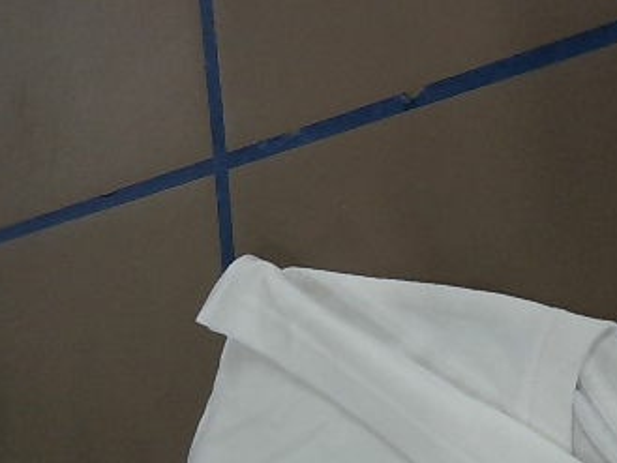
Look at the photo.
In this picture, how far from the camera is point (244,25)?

Roughly 20.2 inches from the viewpoint.

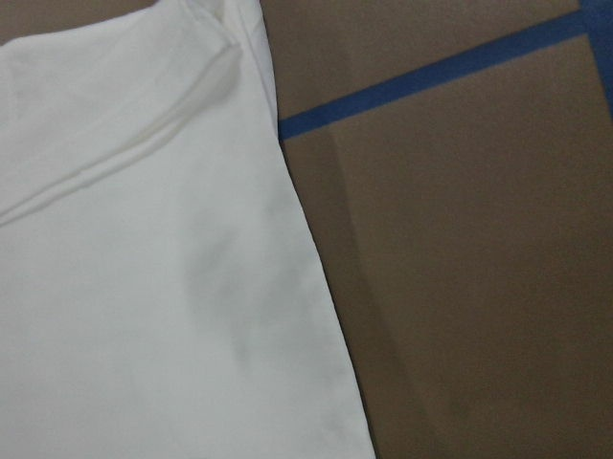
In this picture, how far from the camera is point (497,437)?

Roughly 7.0 inches from the viewpoint.

